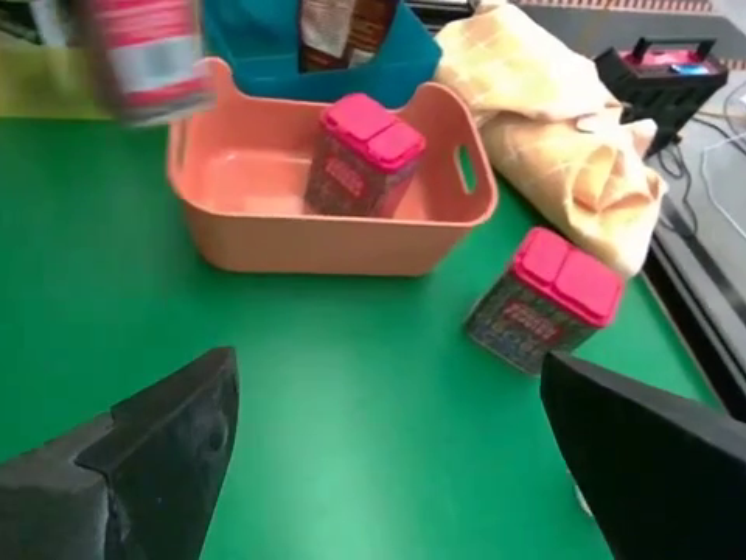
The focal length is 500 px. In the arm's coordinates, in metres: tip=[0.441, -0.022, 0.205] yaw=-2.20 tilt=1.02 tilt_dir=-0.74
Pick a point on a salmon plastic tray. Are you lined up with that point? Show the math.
Salmon plastic tray: pixel (243, 145)
Going straight down, the gripper lands at: (302, 541)
Gap right in the image ≈ -0.068 m
Gap up in the image ≈ 0.279 m
Image right, in the arm's axes = (cos(yaw), sin(yaw)) = (cos(-2.20), sin(-2.20)) = (-0.589, -0.808)
Image up, in the arm's axes = (-sin(yaw), cos(yaw)) = (0.808, -0.589)
Move = gap right * image right + gap up * image up = -0.068 * (-0.589, -0.808) + 0.279 * (0.808, -0.589) = (0.265, -0.109) m
Target = tip + move = (0.441, -0.022) + (0.265, -0.109) = (0.706, -0.131) m
Distance to move = sqrt(0.265^2 + (-0.109)^2) = 0.287 m
Lined up (within 0.02 m)? 0.287 >= 0.02, so no
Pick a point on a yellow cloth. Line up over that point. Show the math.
Yellow cloth: pixel (564, 153)
Going straight down, the gripper lands at: (302, 541)
Gap right in the image ≈ 0.194 m
Gap up in the image ≈ 0.289 m
Image right, in the arm's axes = (cos(yaw), sin(yaw)) = (cos(-2.20), sin(-2.20)) = (-0.589, -0.808)
Image up, in the arm's axes = (-sin(yaw), cos(yaw)) = (0.808, -0.589)
Move = gap right * image right + gap up * image up = 0.194 * (-0.589, -0.808) + 0.289 * (0.808, -0.589) = (0.119, -0.327) m
Target = tip + move = (0.441, -0.022) + (0.119, -0.327) = (0.560, -0.349) m
Distance to move = sqrt(0.119^2 + (-0.327)^2) = 0.348 m
Lined up before the move (within 0.02 m)? 0.348 >= 0.02, so no
